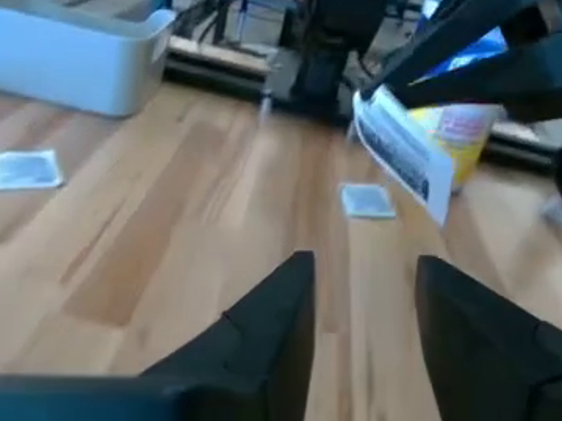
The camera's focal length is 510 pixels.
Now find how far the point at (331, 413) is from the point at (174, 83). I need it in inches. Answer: Best guess: 17.9 inches.
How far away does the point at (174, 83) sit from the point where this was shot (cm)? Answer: The camera is 61.3 centimetres from the point at (174, 83).
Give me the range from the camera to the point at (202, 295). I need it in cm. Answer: Somewhere near 33.1 centimetres.
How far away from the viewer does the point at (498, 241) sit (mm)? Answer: 464 millimetres or so.
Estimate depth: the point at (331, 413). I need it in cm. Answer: 27.4 centimetres, roughly.
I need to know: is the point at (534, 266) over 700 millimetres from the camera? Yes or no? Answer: no
